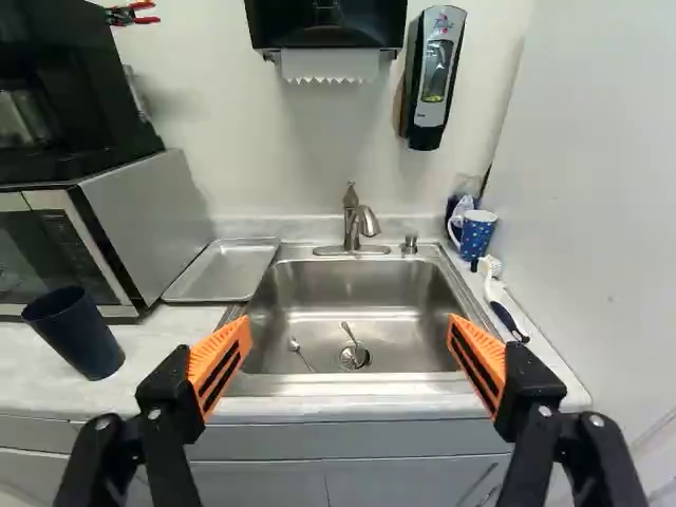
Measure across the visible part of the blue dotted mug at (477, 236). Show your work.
Real size ≈ 12.3 cm
Edges: (466, 211), (485, 251)
Size in pixels = √((485 − 466)² + (251 − 211)²) = 44 px
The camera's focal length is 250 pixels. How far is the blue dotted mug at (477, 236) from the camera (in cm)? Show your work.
Depth = focal length × real size ÷ size in pixels = 250 × 12.3 ÷ 44 = 69.9 cm
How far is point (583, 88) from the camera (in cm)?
41.1
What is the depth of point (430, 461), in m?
0.480
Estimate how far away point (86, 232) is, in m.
0.420
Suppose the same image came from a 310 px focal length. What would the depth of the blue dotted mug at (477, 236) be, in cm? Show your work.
Depth = focal length × real size ÷ size in pixels = 310 × 12.3 ÷ 44 = 86.7 cm
